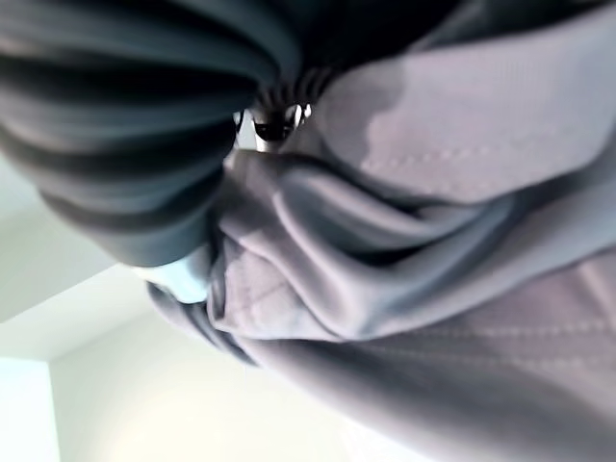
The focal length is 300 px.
Which sits further from the lens, the point at (x=114, y=164) or the point at (x=356, y=390)?
[A] the point at (x=114, y=164) [B] the point at (x=356, y=390)
[B] the point at (x=356, y=390)
Measure the straight-line distance from the point at (x=356, y=390) to the point at (x=547, y=141).
[A] 16.7 cm [B] 33.1 cm [C] 65.9 cm [D] 8.4 cm
[D] 8.4 cm
What's the distance from my viewpoint to the point at (x=478, y=112)?
[A] 10.0 cm [B] 6.3 cm [C] 15.8 cm [D] 4.0 cm
[B] 6.3 cm
How far off is the point at (x=289, y=224) from whoever took this picture?
[A] 12.9 cm [B] 7.7 cm [C] 4.6 cm
[B] 7.7 cm
How far does the point at (x=444, y=382) lie from the point of view of this shot?
[A] 5.3 cm [B] 3.2 cm [C] 8.9 cm
[C] 8.9 cm
